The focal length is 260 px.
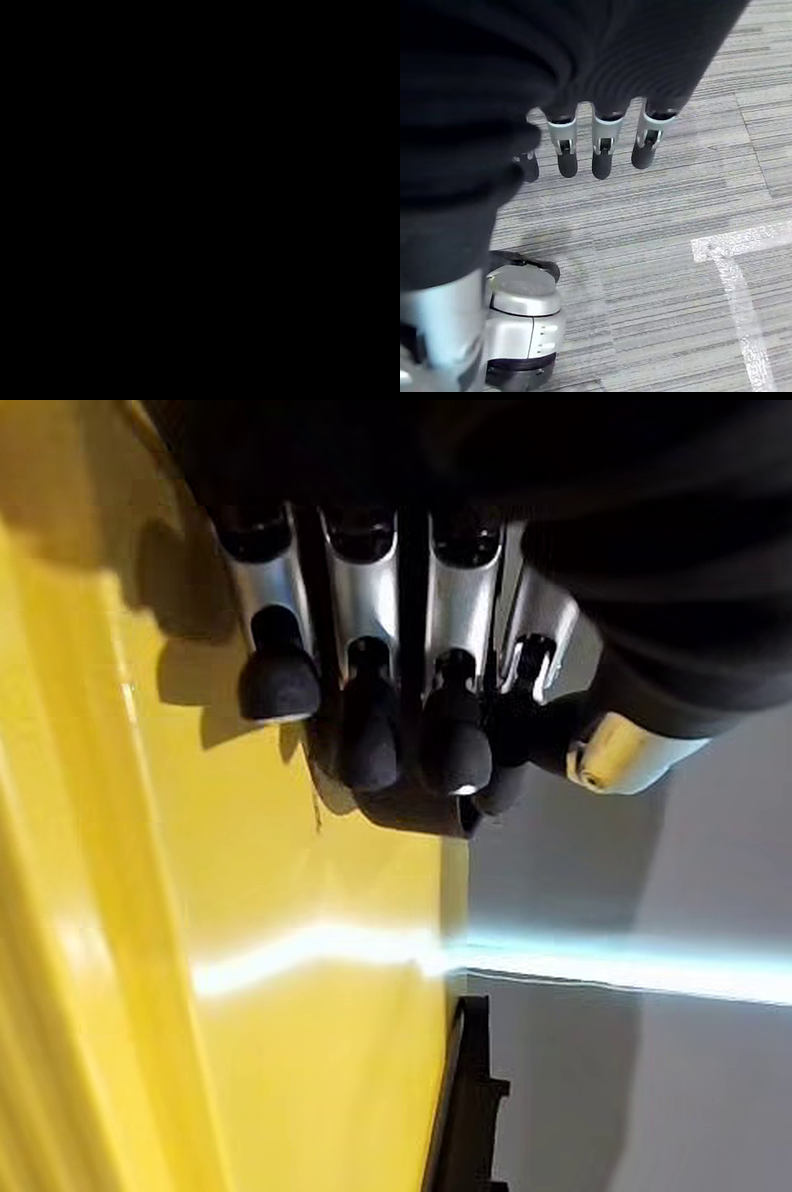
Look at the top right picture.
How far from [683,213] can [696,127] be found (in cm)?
23.6

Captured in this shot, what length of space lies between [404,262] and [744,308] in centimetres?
70.2

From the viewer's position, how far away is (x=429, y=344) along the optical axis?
9.1cm

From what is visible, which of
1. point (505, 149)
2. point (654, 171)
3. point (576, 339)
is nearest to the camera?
point (505, 149)

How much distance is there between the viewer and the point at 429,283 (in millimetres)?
76

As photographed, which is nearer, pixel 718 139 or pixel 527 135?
pixel 527 135

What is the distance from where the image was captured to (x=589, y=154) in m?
0.658

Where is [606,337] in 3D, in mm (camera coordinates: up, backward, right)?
(-305, -551, 23)

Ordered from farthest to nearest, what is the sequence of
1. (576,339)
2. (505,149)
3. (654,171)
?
1. (654,171)
2. (576,339)
3. (505,149)

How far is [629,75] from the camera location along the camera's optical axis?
78 mm

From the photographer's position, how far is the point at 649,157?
6.59 inches

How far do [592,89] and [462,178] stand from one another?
48 mm

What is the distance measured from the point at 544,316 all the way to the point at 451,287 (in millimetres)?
239

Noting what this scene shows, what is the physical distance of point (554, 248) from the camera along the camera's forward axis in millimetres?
585

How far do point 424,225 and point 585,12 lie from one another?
61 mm

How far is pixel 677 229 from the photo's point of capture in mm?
636

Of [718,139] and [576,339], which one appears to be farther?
[718,139]

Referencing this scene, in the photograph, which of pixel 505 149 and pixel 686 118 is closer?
pixel 505 149

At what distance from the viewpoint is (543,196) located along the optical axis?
61.5 cm

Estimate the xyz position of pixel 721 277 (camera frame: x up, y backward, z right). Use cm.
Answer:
(-18.8, -61.9, 28.5)

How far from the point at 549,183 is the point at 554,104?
0.547 meters

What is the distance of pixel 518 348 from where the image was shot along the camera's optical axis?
0.277 metres

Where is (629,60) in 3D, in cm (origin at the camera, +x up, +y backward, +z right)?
(3.6, -7.2, 0.8)
